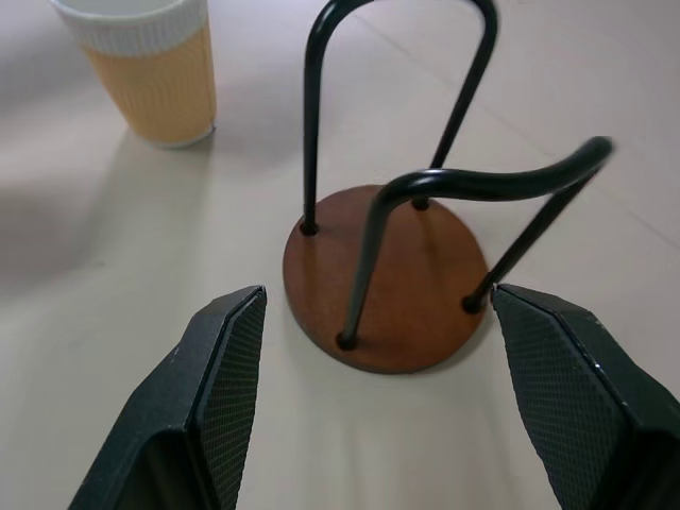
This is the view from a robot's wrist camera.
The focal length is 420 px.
> Find the depth of the surface at <366, 35>. No need to be exact.
34cm
> camera to the surface at <342, 437> distance pls
No need to be exact.
18cm
> How far does the surface at <130, 44> lie from the point of view of this shot? No need to be exact.
19cm
> farther from camera: the surface at <184, 284> or the surface at <520, 192>?
the surface at <184, 284>
> Less than 18cm from the camera: is that where the surface at <87, 211> is? Return a boolean.
false
> How far is the surface at <260, 303> from where the picture was taken? No need to be exact.
10cm
